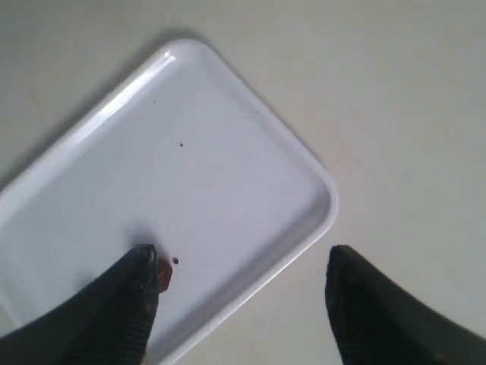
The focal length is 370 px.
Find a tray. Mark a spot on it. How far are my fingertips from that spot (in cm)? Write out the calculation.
Where the fingertips would meet: pixel (240, 267), depth ≈ 12.0 cm
Tray: pixel (227, 190), depth ≈ 28.5 cm
Forward = object depth − fingertip depth = 28.5 − 12.0 = 16.5 cm
Right of the fingertips ≈ -1.0 cm
Down from the fingertips ≈ -1.4 cm
Distance = √(forward² + right² + down²) = √(16.5² + (-1.0)² + (-1.4)²) = 16.6 cm
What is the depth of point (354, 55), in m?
0.293
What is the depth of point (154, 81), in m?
0.308
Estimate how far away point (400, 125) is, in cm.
27.9
